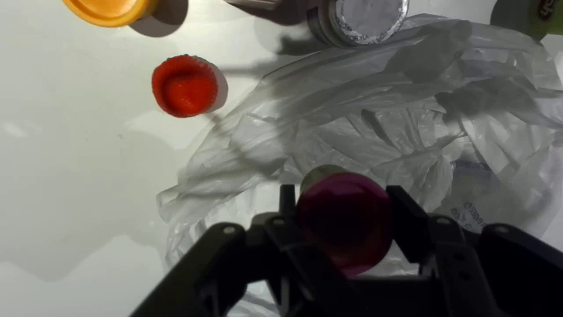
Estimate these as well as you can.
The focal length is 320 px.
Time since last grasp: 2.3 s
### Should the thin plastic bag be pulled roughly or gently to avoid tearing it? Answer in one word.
Gently

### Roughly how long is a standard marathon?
About 42 kilometres

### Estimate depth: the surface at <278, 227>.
About 121 mm.

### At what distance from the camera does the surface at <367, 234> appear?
About 146 mm.

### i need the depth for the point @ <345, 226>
About 145 mm.

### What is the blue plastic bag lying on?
The bag is whitish and translucent, not blue; it's on a white surface.

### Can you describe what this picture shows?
A dark gripper holds a round, deep pink object over a crumpled translucent plastic bag on a white surface, with a small red object and several other items nearby.

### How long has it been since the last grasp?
2.3 seconds

